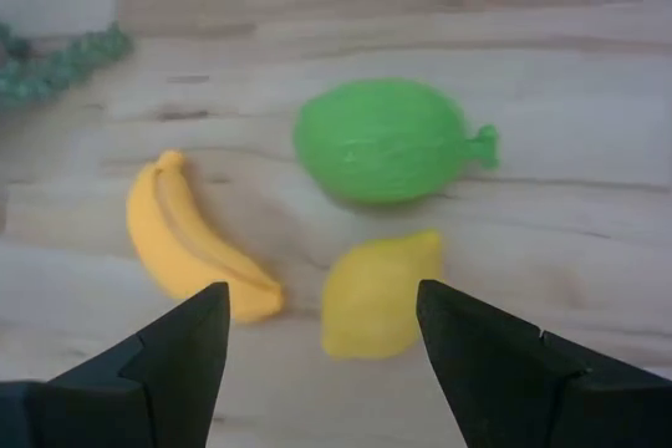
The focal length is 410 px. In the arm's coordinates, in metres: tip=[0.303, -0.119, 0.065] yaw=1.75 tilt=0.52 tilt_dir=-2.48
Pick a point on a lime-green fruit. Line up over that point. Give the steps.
Lime-green fruit: at (392, 141)
Where the gripper would land: (346, 286)
Gap right in the picture ≈ 0.019 m
Gap up in the picture ≈ 0.053 m
Picture right, in the arm's axes = (cos(yaw), sin(yaw)) = (cos(1.75), sin(1.75)) = (-0.178, 0.984)
Picture up, in the arm's axes = (-sin(yaw), cos(yaw)) = (-0.984, -0.178)
Move = gap right · picture right + gap up · picture up = 0.019 · (-0.178, 0.984) + 0.053 · (-0.984, -0.178) = (-0.056, 0.009) m
Goal = tip + move = (0.303, -0.119) + (-0.056, 0.009) = (0.247, -0.110) m
Length of the move = √((-0.056)² + 0.009²) = 0.057 m
Already lined up (within 0.02 m)? 0.057 ≥ 0.02, so no
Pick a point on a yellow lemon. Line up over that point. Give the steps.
Yellow lemon: at (377, 295)
Where the gripper would land: (346, 286)
Gap right in the picture ≈ 0.012 m
Gap up in the picture ≈ -0.003 m
Picture right, in the arm's axes = (cos(yaw), sin(yaw)) = (cos(1.75), sin(1.75)) = (-0.178, 0.984)
Picture up, in the arm's axes = (-sin(yaw), cos(yaw)) = (-0.984, -0.178)
Move = gap right · picture right + gap up · picture up = 0.012 · (-0.178, 0.984) + (-0.003) · (-0.984, -0.178) = (0.001, 0.012) m
Goal = tip + move = (0.303, -0.119) + (0.001, 0.012) = (0.304, -0.107) m
Length of the move = √(0.001² + 0.012²) = 0.012 m
Already lined up (within 0.02 m)? 0.012 < 0.02, so yes
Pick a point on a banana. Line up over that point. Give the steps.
Banana: at (198, 243)
Where the gripper would land: (346, 286)
Gap right in the picture ≈ -0.065 m
Gap up in the picture ≈ 0.017 m
Picture right, in the arm's axes = (cos(yaw), sin(yaw)) = (cos(1.75), sin(1.75)) = (-0.178, 0.984)
Picture up, in the arm's axes = (-sin(yaw), cos(yaw)) = (-0.984, -0.178)
Move = gap right · picture right + gap up · picture up = -0.065 · (-0.178, 0.984) + 0.017 · (-0.984, -0.178) = (-0.005, -0.067) m
Goal = tip + move = (0.303, -0.119) + (-0.005, -0.067) = (0.298, -0.186) m
Length of the move = √((-0.005)² + (-0.067)²) = 0.067 m
Already lined up (within 0.02 m)? 0.067 ≥ 0.02, so no
